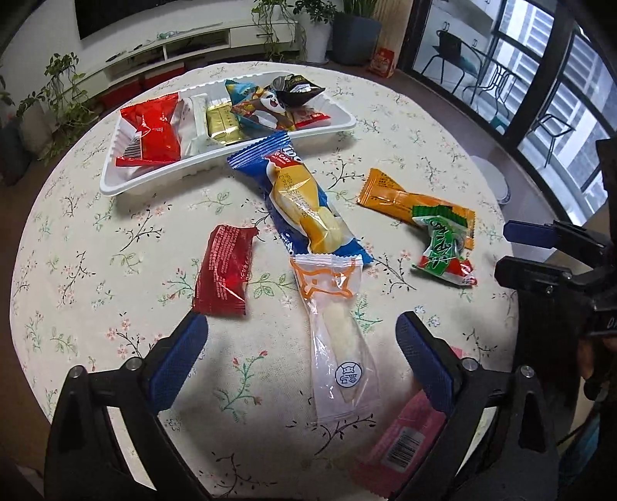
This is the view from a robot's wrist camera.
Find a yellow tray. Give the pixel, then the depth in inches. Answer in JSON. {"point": null, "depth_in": null}
Give the pixel coordinates of a dark red foil packet. Answer in JSON. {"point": [225, 269]}
Locate an orange wrapper and estimate the distance from the camera (inches). Answer in JSON. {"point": [390, 197], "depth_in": 8.1}
Find a bright red foil packet and give the pixel. Answer in JSON. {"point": [154, 135]}
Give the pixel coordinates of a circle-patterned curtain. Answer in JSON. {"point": null}
Where in the image do you see the pale stick, and how far from the camera (in inches)? Answer in JSON. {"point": [339, 339], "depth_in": 5.7}
